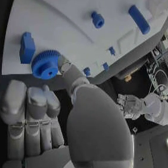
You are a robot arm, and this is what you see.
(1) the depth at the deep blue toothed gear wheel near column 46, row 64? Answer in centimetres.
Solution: About 12.3 cm from the camera.
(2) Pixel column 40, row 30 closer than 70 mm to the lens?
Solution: no
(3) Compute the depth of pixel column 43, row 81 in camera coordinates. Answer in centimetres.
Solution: Around 20.5 cm.
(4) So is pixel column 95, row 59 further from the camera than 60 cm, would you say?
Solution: no
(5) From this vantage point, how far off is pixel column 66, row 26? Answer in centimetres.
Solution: Maybe 10.1 cm.
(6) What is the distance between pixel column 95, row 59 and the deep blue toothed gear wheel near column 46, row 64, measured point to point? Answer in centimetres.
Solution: Around 15.9 cm, point to point.
